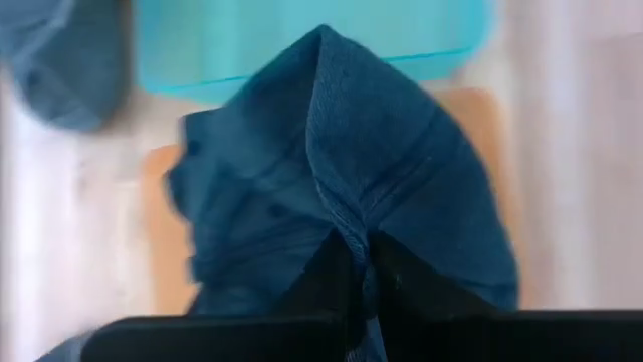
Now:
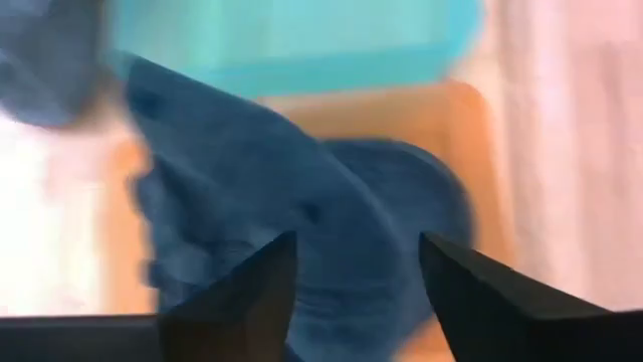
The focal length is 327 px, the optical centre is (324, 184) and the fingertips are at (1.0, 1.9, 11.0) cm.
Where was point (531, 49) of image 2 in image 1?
[541, 46]
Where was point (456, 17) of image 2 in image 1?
[468, 18]
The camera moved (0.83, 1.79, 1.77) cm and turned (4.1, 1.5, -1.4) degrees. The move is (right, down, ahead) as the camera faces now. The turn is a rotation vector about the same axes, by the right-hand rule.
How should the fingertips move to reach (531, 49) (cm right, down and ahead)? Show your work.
Match in image 1: (541, 46)
Lens distortion: small
Corrected for the turn = (541, 46) rotated by (-4.1, -1.5, 1.4) degrees = (526, 80)
Parallax in y = 80 - 49 = 31 px
Pixels from centre = 80 - 184 = -104 px
Depth = (focal length * move down - pixels from centre * move ahead) / parallax = (327 * 1.79 - (-104) * 1.77) / 31 = (585.33 - (-184.08)) / 31 = 769.41 / 31 = 24.8 cm
Right of the camera ~ 16.0 cm
Down from the camera ~ -10.4 cm
Offset = (right, down, depth) - fingertips = (16.0, -10.4, 24.8) - (1.0, 1.9, 11.0) = (15.0, -12.3, 13.8) cm
Between the fingers? no
